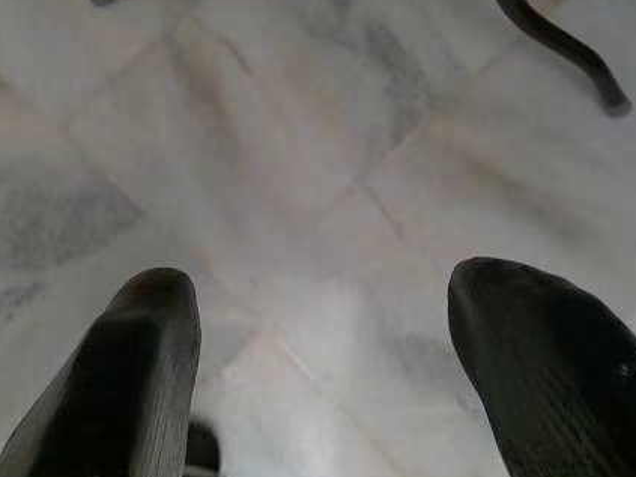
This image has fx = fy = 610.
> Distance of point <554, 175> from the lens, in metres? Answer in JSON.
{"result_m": 0.736}
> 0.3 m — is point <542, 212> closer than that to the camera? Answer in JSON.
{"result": false}
